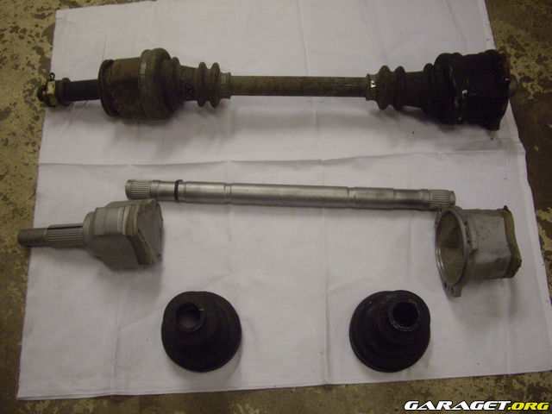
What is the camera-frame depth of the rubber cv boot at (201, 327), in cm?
64.9
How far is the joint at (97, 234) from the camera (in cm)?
70.0
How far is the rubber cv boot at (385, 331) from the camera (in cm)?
65.1
